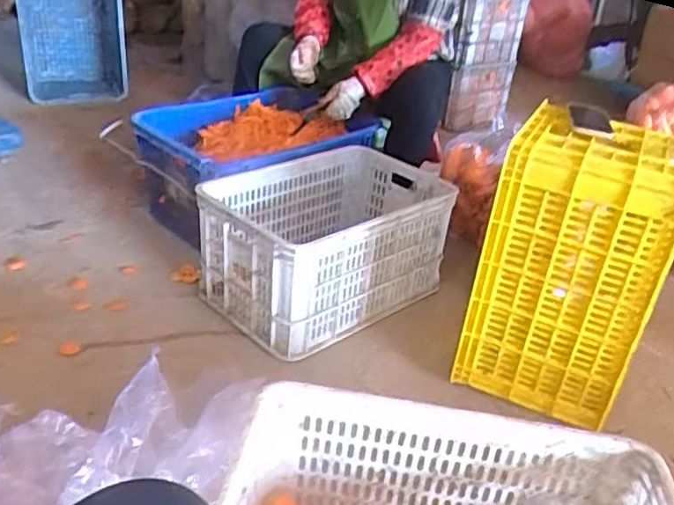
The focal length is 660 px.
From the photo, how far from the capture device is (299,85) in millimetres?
1903

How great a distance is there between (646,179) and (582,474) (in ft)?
1.576

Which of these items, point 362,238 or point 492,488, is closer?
point 492,488

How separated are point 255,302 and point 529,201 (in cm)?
60.0

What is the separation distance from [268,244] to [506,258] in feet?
1.462

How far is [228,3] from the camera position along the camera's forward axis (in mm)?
2118

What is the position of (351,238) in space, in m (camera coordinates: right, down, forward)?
(0.030, -0.028, 1.336)

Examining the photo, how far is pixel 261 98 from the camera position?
1.968 m

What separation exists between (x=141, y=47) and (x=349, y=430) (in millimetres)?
2311

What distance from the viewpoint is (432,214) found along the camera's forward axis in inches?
58.57

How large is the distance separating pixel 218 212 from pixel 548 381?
75.0 centimetres

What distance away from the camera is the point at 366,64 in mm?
1747

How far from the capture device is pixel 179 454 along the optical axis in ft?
2.645

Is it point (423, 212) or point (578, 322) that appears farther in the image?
point (423, 212)

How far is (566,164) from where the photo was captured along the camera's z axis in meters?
1.109

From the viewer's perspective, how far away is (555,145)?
44.94 inches

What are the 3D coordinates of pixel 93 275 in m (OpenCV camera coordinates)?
(-0.571, 0.055, 1.550)

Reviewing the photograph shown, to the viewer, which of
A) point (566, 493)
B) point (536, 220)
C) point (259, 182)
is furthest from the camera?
point (259, 182)

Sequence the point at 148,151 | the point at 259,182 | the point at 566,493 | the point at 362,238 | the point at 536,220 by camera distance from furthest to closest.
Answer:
the point at 148,151 > the point at 259,182 > the point at 362,238 > the point at 536,220 > the point at 566,493

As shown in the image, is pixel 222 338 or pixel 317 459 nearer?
pixel 317 459

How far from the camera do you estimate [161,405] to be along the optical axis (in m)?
0.894

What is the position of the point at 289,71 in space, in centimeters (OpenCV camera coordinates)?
(-13.1, -49.9, 181.8)

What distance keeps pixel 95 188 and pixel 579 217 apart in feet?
4.534
